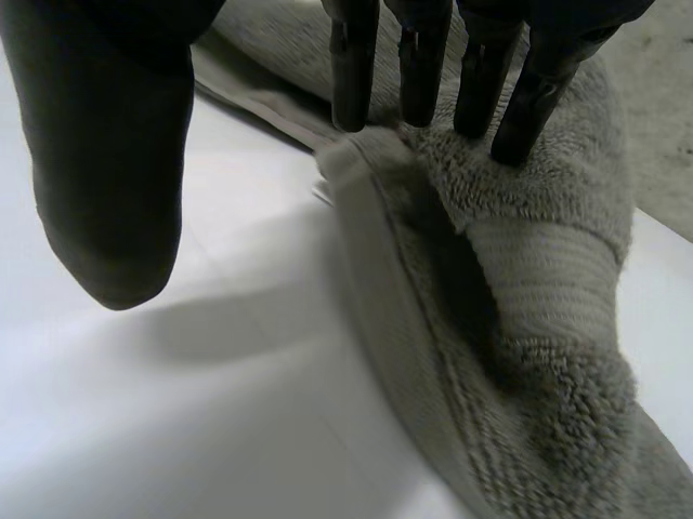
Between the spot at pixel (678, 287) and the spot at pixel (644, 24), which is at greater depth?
the spot at pixel (644, 24)

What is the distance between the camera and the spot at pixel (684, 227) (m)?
0.488 m

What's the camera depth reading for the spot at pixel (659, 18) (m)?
0.474 m

